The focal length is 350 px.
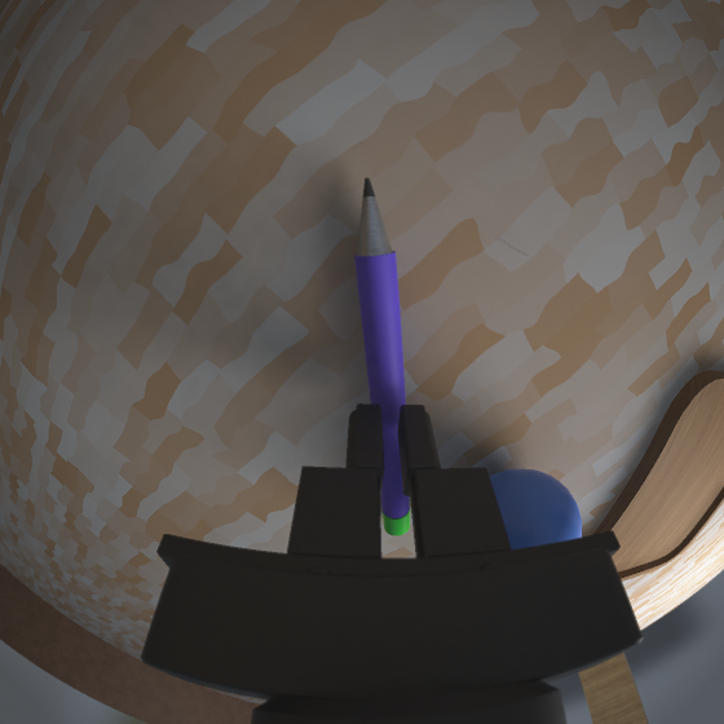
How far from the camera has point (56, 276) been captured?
0.349 ft

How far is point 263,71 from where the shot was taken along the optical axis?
0.080 m

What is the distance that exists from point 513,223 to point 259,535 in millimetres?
190

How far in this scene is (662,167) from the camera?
0.277 ft

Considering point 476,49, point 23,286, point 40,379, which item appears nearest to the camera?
point 476,49

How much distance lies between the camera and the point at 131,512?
16.8cm

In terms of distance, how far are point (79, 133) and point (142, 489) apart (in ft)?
0.585

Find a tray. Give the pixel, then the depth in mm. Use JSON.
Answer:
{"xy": [675, 484], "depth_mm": 155}

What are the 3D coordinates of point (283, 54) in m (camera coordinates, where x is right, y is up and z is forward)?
(-0.025, 0.098, 0.077)

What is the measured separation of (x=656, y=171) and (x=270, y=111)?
0.144 metres

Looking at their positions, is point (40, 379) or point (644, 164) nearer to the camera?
point (644, 164)

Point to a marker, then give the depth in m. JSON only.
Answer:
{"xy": [383, 349], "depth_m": 0.107}

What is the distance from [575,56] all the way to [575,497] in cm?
20.7

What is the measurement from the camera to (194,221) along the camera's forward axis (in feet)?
0.331

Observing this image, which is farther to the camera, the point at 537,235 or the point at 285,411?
the point at 285,411

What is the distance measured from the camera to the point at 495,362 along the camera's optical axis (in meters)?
0.122

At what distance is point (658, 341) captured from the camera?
0.116 meters

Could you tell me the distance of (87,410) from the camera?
13.6 centimetres

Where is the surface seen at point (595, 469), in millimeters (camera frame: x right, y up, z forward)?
(123, -57, 147)
